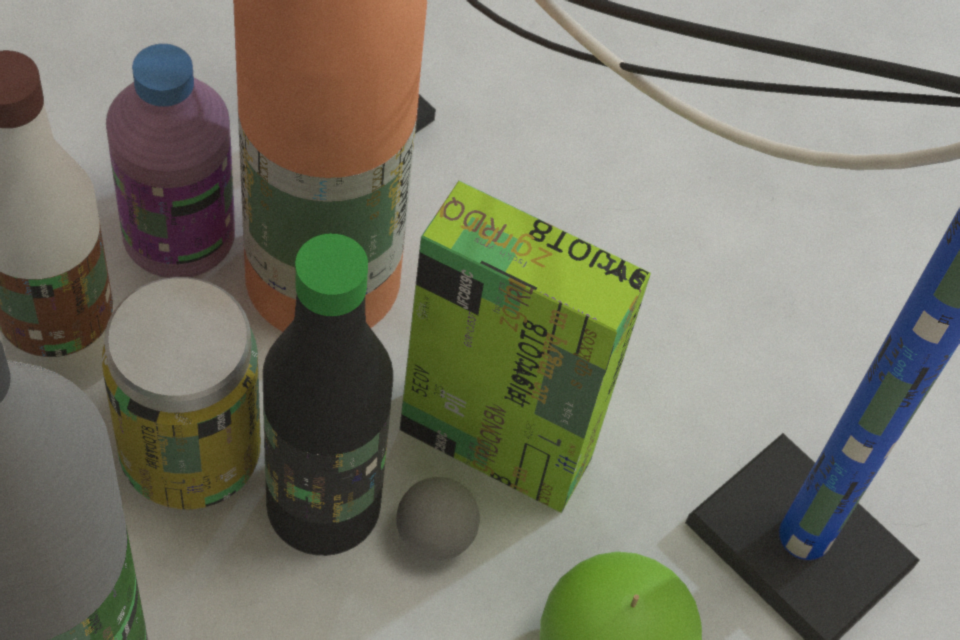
Q: how far away is the box at <515, 343> from the camera in this shot
Tell me briefly.
A: Maybe 0.823 meters.
Q: Please tell me the depth of the ball at <438, 518> as seen from the camera. Tell me briefly.
A: Looks like 0.882 meters.
Q: As seen in the photo, which lies farther from the camera: the bottle at <326, 406> or the surface at <453, 451>? Tell me briefly.
A: the surface at <453, 451>
Q: Guess how far the surface at <490, 519> is from the lens. Tell me briefly.
A: The depth is 0.929 meters.
Q: In this picture, how far from the camera is the surface at <481, 7>? Tell me briefly.
A: 0.869 meters or so.
Q: distance from camera to the surface at <123, 179>? Tell me briefly.
A: Approximately 0.923 meters.
Q: Depth of the surface at <850, 487> from the viewer? Tell me briefly.
A: It's about 0.844 meters away.
Q: From the camera, how far is the surface at <731, 563>? Tell me briefly.
A: That's 0.922 meters.
